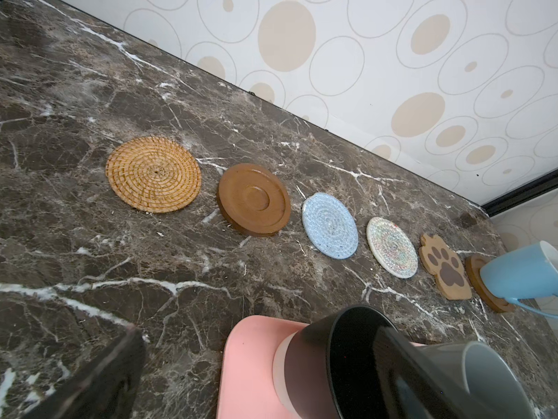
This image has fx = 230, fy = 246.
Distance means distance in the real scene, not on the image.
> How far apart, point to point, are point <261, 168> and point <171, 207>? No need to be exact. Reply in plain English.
Estimated: 15 centimetres.
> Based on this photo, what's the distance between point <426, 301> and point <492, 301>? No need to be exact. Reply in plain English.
Roughly 18 centimetres in a straight line.
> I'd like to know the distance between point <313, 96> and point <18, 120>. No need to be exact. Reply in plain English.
Around 47 centimetres.
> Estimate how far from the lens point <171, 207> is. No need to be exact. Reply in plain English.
Its depth is about 26 centimetres.
